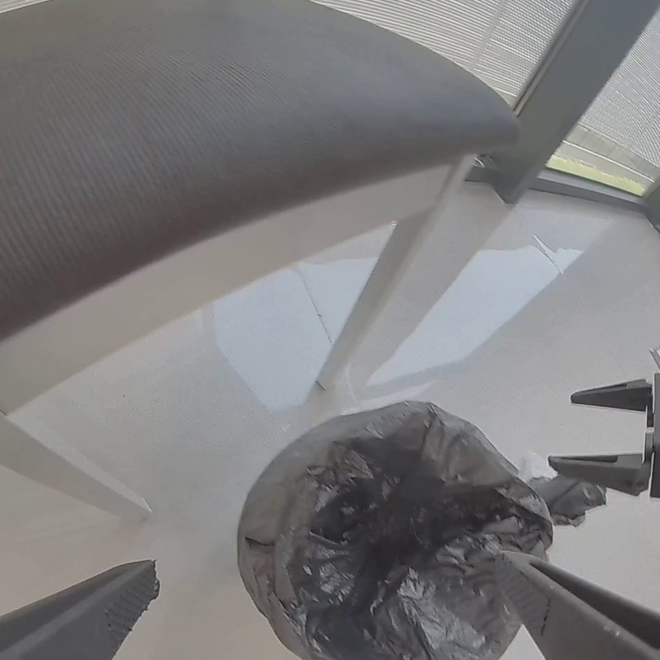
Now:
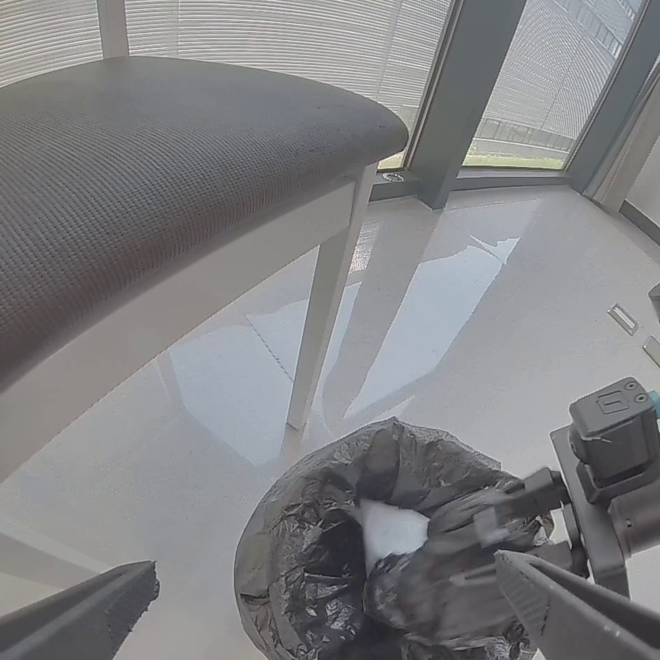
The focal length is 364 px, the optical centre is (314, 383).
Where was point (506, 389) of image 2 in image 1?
[532, 399]
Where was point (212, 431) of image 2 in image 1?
[241, 371]
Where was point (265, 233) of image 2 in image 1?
[360, 197]
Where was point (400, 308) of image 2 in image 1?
[449, 293]
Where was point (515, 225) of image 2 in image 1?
[581, 237]
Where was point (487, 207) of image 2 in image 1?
[558, 213]
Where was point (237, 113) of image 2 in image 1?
[364, 70]
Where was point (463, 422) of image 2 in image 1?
[483, 420]
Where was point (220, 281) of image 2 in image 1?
[306, 234]
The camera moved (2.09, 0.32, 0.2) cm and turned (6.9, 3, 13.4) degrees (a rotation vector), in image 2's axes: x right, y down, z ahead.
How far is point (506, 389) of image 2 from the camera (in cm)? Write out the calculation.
Same point in image 1: (532, 399)
Lens distortion: too large to triangulate
Depth by eye ≈ 69.5 cm
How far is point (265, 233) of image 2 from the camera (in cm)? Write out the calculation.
Same point in image 1: (360, 197)
Lens distortion: too large to triangulate
Depth by eye ≈ 19.5 cm
